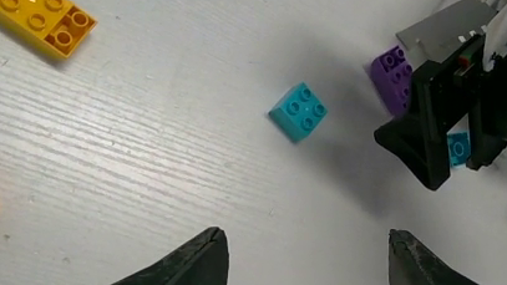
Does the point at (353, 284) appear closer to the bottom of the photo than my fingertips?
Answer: yes
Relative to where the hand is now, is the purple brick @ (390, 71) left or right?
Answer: right
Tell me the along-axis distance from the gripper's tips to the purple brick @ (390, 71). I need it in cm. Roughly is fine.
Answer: 27 centimeters
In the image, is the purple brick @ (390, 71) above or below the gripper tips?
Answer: above
